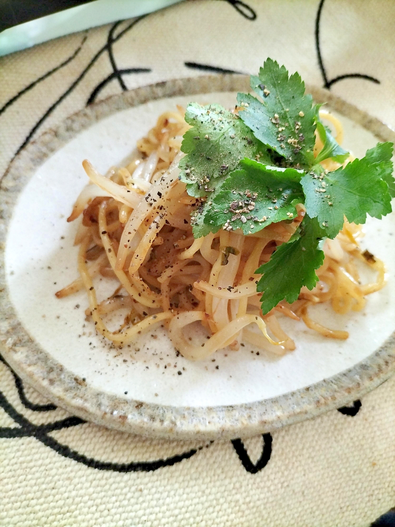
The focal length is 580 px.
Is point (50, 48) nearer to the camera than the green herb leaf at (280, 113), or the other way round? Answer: The green herb leaf at (280, 113)
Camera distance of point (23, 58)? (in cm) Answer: Approx. 31 cm
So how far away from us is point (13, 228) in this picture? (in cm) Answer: Approx. 23 cm
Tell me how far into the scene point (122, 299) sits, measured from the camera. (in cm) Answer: Approx. 23 cm
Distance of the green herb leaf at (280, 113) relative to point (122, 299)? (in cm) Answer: Approx. 9 cm
